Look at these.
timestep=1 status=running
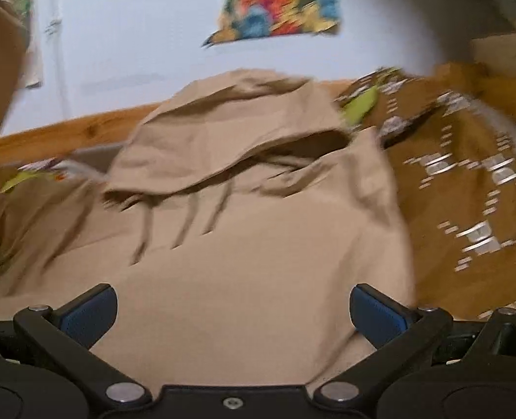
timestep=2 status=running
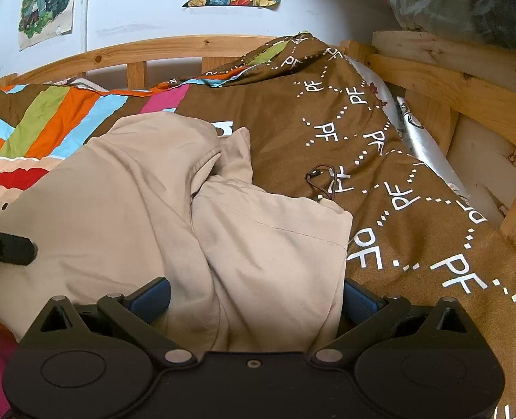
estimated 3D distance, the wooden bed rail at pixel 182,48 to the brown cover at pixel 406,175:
52.4 centimeters
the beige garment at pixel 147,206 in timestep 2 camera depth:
15.2 centimeters
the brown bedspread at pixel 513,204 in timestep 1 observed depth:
26.5 centimeters
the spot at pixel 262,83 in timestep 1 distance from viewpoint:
49.7 centimeters
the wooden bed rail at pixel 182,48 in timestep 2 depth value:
48.0 centimeters
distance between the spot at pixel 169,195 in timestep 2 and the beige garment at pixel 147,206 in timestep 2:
1.6 centimeters
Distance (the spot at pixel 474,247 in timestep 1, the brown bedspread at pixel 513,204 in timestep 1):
5.7 centimeters
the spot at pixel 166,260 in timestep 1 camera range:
35.8 centimeters
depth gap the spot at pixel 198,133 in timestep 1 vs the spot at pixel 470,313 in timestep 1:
27.1 centimeters
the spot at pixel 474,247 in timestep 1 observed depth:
26.7 centimeters
